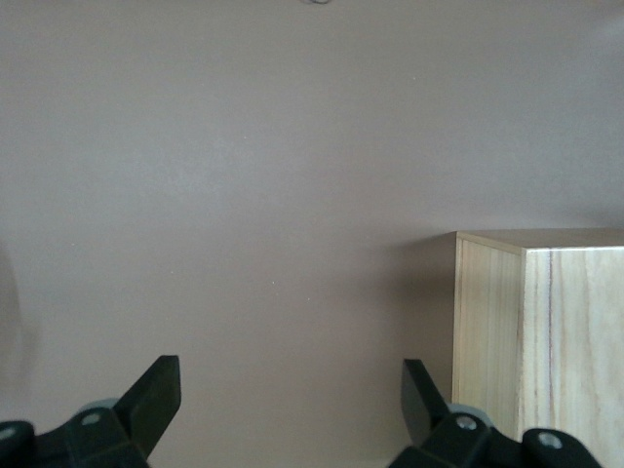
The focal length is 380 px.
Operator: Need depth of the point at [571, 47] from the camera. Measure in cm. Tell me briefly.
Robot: The estimated depth of the point at [571, 47] from the camera is 60.6 centimeters.
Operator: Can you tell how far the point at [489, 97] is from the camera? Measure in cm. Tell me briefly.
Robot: The point at [489, 97] sits 61.4 centimeters from the camera.
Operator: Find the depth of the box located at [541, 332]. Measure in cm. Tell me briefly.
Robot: From the lens, the box located at [541, 332] is about 43.0 centimeters away.
